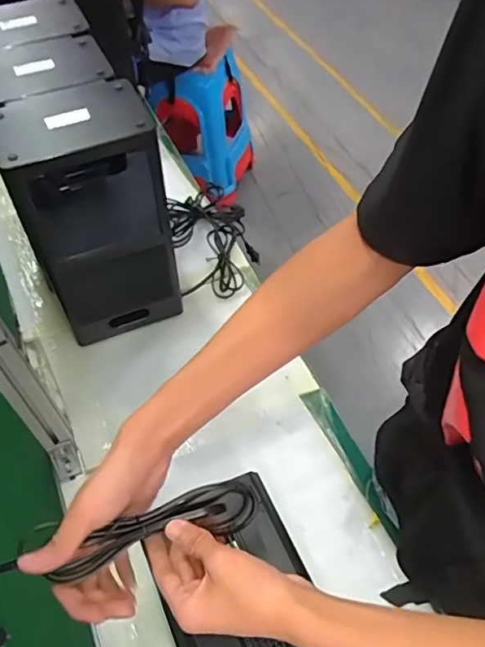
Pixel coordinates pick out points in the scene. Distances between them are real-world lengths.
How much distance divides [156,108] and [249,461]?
1.55 meters

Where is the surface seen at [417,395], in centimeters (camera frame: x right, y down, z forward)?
(18.0, 7.6, 54.3)

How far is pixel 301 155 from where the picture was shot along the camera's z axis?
235.8 cm

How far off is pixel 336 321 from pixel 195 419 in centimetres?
13.9

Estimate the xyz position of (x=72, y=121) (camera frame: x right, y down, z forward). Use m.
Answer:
(-0.213, -0.250, 0.685)

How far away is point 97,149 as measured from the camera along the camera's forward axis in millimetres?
656

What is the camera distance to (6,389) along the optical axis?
0.65 meters

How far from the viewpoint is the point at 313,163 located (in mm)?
2391

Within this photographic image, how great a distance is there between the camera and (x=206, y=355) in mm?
429

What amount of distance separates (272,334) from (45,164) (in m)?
0.39

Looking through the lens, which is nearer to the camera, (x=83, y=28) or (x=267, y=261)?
(x=83, y=28)

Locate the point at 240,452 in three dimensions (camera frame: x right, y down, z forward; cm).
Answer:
(-0.3, 19.5, 77.6)

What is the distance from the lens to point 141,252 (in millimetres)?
807

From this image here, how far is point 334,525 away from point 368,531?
4.5 cm

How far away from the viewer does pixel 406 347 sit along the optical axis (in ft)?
3.80

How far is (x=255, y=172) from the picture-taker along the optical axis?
2.28 metres

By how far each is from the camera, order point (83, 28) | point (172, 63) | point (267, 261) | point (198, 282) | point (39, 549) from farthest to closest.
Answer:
point (267, 261), point (172, 63), point (198, 282), point (83, 28), point (39, 549)

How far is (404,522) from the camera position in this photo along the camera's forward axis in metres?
0.50

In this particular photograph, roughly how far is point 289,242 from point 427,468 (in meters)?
1.93

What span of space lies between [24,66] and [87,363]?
439mm

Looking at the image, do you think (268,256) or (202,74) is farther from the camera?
(268,256)

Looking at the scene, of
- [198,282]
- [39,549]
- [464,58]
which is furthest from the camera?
[198,282]

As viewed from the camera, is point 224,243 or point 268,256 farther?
point 268,256
